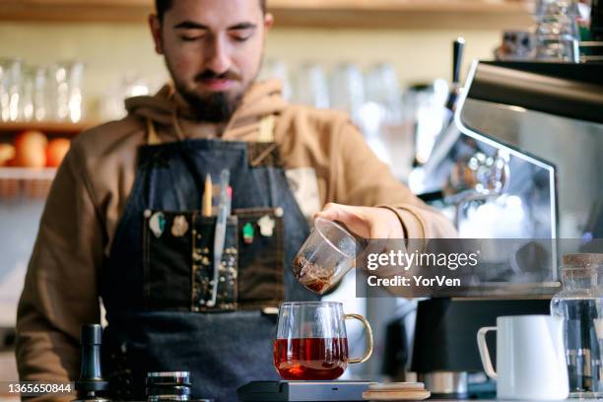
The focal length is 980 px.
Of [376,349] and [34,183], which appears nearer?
[376,349]

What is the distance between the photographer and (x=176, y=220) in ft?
6.28

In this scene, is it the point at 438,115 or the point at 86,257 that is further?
the point at 438,115

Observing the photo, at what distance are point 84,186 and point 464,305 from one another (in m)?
0.83

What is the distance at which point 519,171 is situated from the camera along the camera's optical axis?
1770 mm

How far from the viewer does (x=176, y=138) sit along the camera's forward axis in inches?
80.0

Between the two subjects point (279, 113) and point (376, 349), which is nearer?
point (279, 113)

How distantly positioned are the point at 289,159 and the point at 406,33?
1.98 meters

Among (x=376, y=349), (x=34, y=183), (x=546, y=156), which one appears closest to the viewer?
(x=546, y=156)

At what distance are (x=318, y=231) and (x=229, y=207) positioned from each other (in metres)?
0.70

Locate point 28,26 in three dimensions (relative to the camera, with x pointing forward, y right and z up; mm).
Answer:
(3723, -1040, 665)

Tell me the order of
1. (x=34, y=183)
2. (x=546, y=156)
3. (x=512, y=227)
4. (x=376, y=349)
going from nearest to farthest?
(x=546, y=156)
(x=512, y=227)
(x=376, y=349)
(x=34, y=183)

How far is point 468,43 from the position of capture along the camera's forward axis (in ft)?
12.8

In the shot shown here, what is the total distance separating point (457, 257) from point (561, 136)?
0.25 m

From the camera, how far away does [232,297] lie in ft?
6.16

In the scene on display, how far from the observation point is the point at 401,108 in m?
3.69

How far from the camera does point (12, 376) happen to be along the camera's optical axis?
3320mm

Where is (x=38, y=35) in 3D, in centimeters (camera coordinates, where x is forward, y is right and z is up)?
(372, -100, 63)

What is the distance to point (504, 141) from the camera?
4.68ft

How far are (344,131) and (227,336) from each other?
498 millimetres

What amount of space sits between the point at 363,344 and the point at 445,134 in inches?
59.0

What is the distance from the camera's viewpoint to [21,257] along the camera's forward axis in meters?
3.70

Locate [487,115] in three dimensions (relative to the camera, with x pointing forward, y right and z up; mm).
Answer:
(1411, 268, 123)
